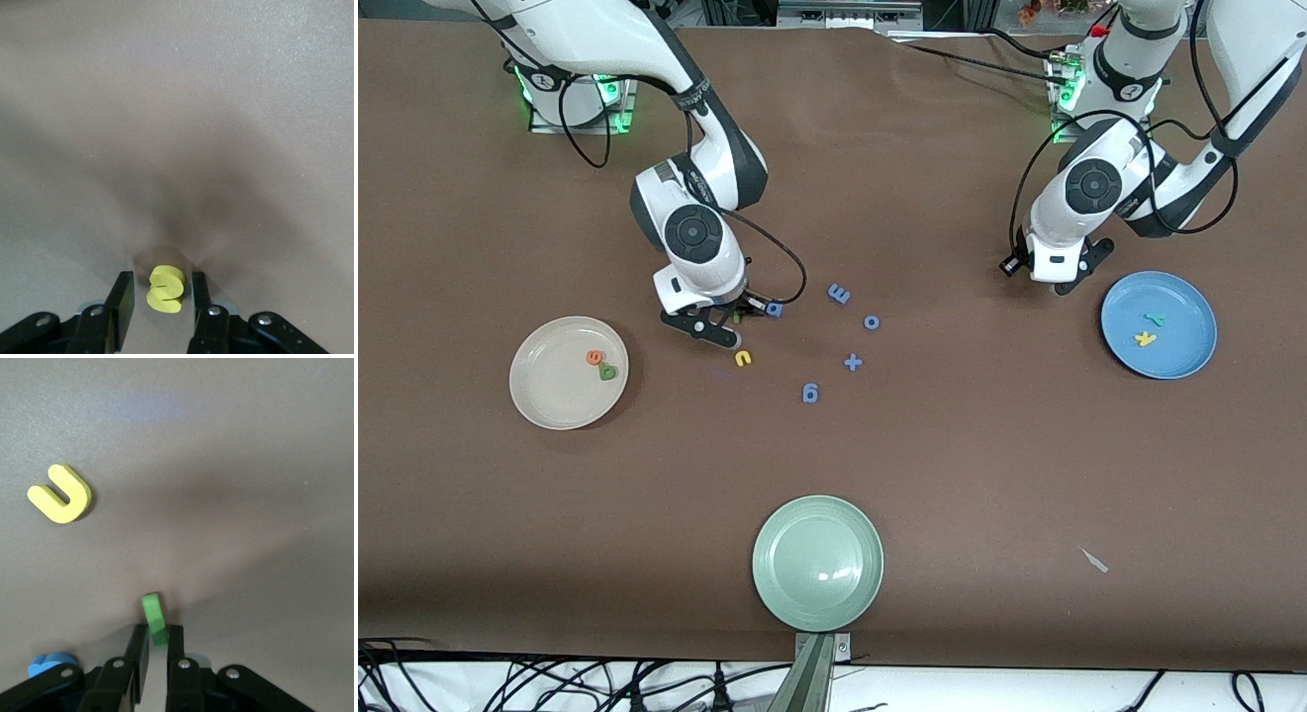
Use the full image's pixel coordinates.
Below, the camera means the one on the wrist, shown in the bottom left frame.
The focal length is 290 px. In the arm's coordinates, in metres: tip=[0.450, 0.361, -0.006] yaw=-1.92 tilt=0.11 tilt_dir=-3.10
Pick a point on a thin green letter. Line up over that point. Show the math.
Thin green letter: pixel (156, 619)
Where the gripper would land: (160, 643)
Error right in the picture ≈ -0.001 m
Error up in the picture ≈ 0.019 m
Picture right, in the arm's axes = (cos(yaw), sin(yaw)) = (cos(-1.92), sin(-1.92)) = (-0.342, -0.940)
Picture up, in the arm's axes = (-sin(yaw), cos(yaw)) = (0.940, -0.342)
Move = error right · picture right + error up · picture up = -0.001 · (-0.342, -0.940) + 0.019 · (0.940, -0.342) = (0.018, -0.006) m
Goal = tip + move = (0.450, 0.361) + (0.018, -0.006) = (0.468, 0.355) m
Length of the move = √(0.018² + (-0.006)²) = 0.019 m
Already lined up (within 0.02 m)? 0.019 < 0.02, so yes
